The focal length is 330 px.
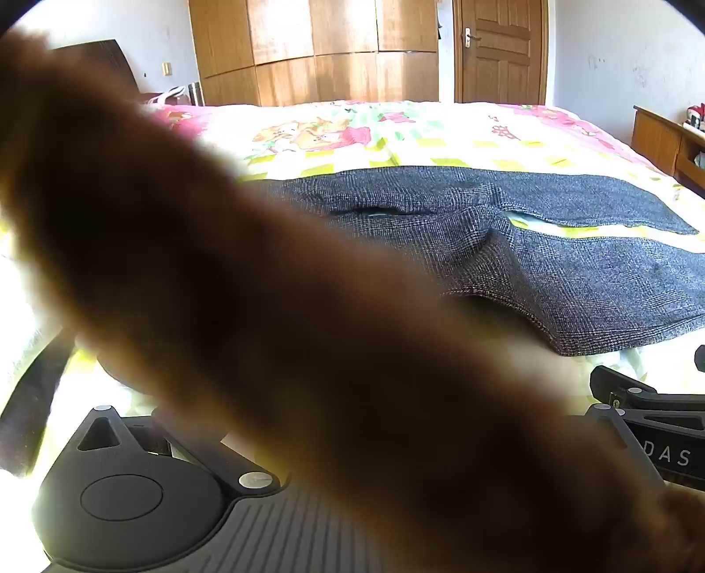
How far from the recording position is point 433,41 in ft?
5.458

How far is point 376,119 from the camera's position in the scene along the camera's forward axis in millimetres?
752

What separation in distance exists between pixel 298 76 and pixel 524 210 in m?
2.183

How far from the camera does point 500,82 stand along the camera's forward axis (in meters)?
2.222

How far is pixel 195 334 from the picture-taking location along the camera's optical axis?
8.6 centimetres

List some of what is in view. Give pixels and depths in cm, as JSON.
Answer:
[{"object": "trousers", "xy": [551, 282], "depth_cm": 26.2}]

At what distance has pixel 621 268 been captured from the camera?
0.871 feet

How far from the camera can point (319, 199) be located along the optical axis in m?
0.325

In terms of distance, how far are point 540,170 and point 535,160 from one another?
52mm

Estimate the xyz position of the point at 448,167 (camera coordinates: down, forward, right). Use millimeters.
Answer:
(-197, 433, 137)

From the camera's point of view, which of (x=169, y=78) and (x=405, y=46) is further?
(x=405, y=46)

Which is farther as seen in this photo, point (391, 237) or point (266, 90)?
point (266, 90)

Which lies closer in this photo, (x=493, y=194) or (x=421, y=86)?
(x=493, y=194)

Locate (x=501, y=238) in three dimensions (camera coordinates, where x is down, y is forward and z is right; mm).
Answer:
(-55, 255, 125)

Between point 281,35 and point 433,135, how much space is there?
187.4cm

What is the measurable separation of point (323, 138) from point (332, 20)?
68.43 inches

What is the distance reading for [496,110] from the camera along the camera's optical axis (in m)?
0.843

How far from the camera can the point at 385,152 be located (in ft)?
1.717
